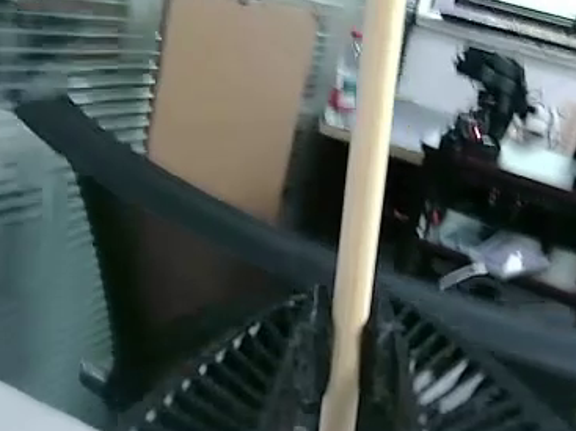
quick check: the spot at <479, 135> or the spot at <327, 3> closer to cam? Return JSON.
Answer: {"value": "spot at <479, 135>"}
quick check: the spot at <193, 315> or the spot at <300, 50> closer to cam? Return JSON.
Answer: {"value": "spot at <193, 315>"}
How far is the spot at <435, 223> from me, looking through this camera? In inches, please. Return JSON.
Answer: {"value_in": 45.7}
